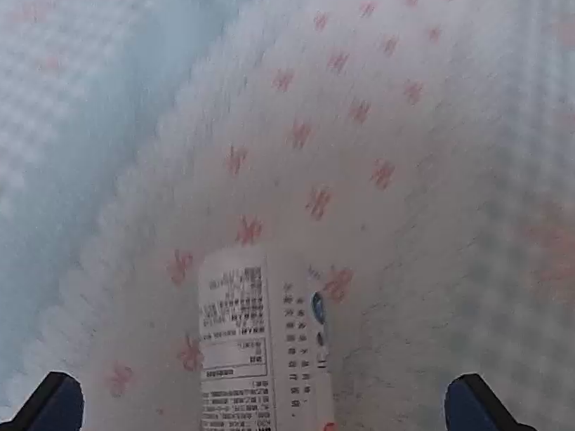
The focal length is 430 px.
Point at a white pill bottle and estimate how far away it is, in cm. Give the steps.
Position in the image: (265, 379)
Endpoints: (201, 395), (332, 385)
Size in the image = sqrt((332 - 201)**2 + (395 - 385)**2) = 131 px
True size ~ 4.4 cm
Depth = focal length * true size / size in the image = 430 * 4.4 / 131 = 14.4 cm
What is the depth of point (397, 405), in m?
0.161
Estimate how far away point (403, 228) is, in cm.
18.8
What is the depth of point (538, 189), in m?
0.189
